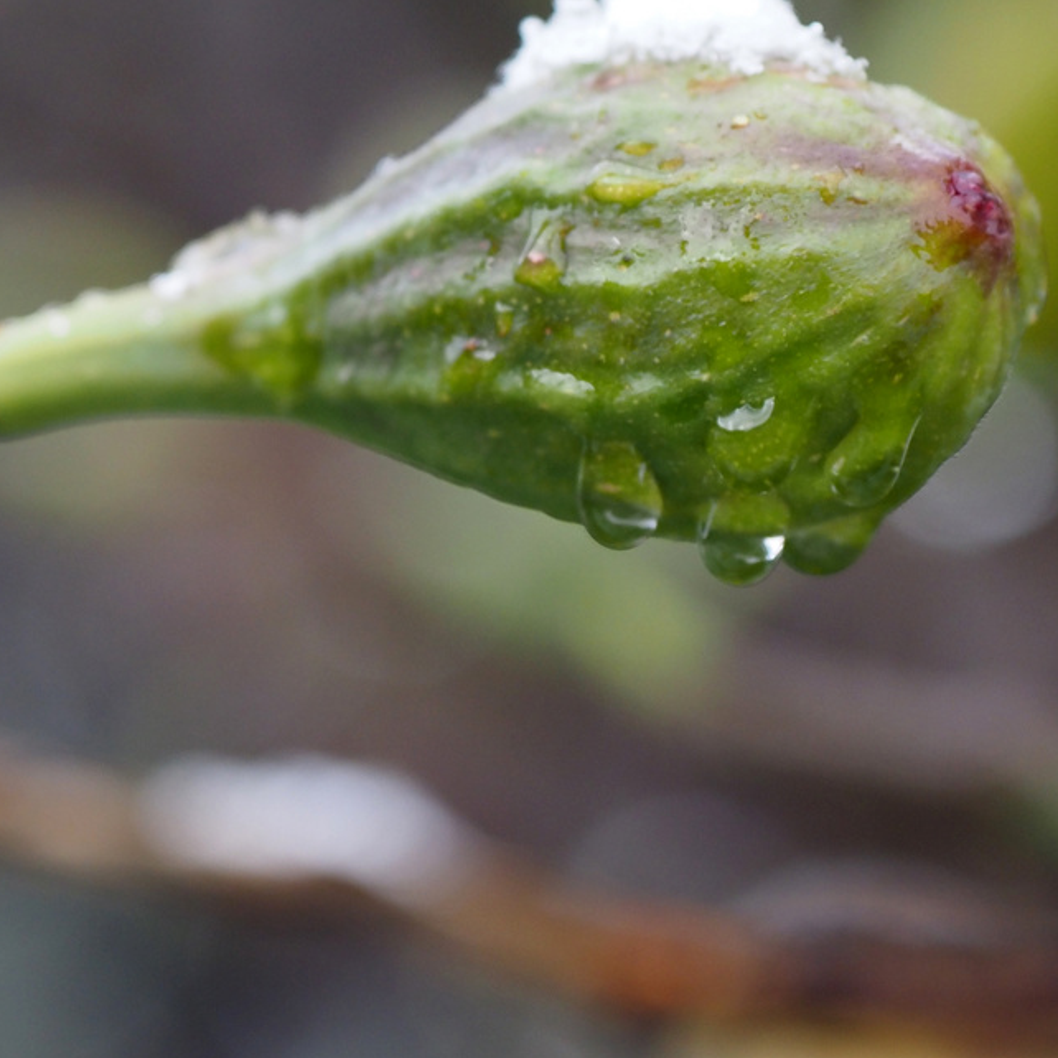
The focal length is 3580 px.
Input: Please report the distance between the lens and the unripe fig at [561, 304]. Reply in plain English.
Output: Estimated at 151 millimeters.
